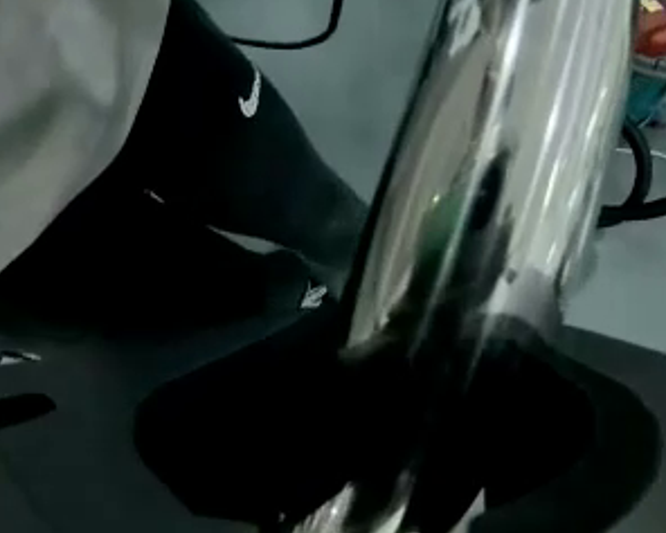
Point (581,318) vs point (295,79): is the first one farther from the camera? no
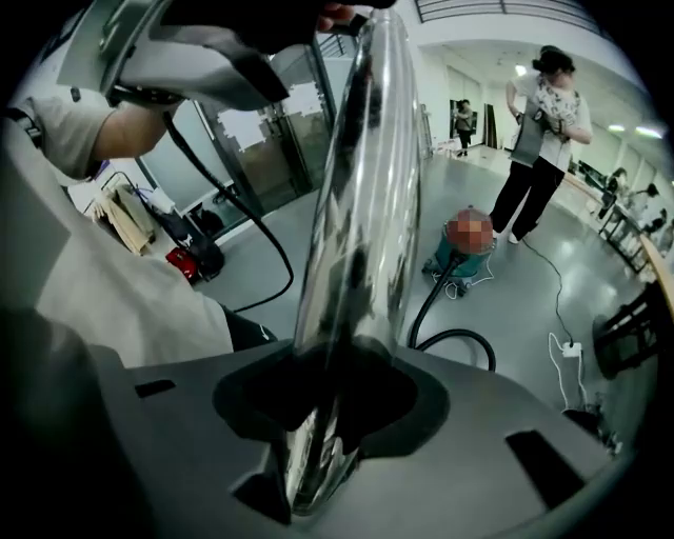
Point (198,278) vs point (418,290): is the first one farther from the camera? yes
